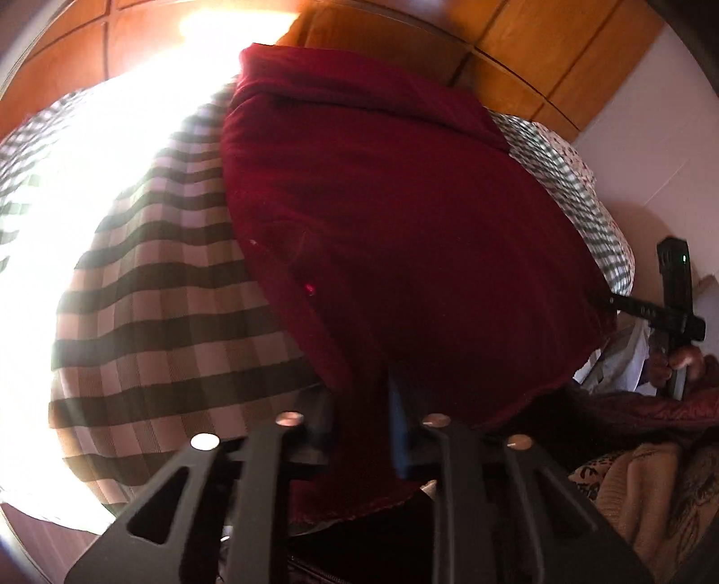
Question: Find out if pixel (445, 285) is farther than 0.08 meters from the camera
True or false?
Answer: True.

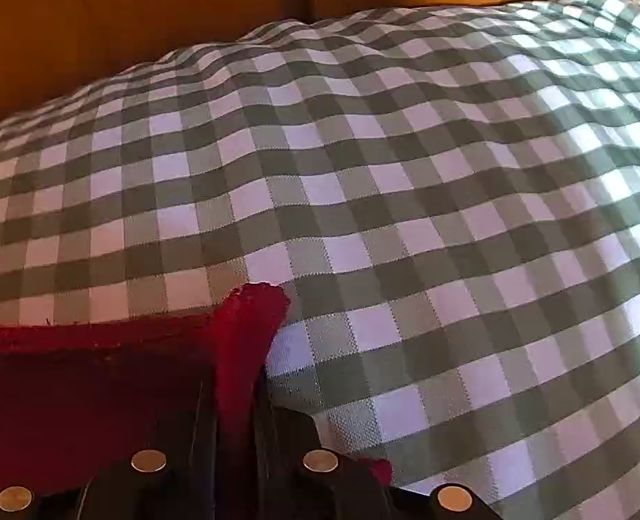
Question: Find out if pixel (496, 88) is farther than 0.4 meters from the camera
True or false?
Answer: False.

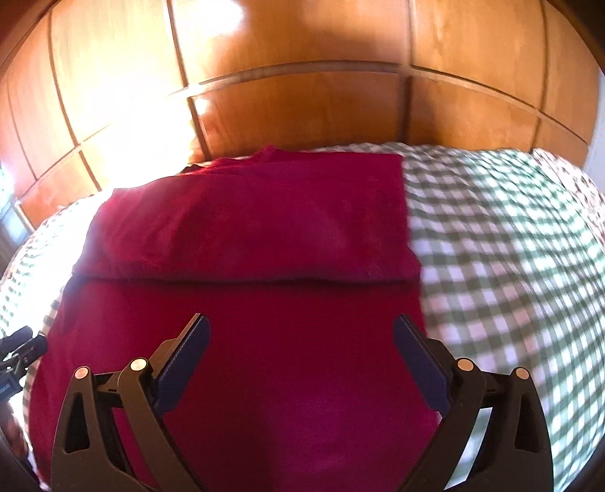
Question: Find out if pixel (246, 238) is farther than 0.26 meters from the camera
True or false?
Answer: False.

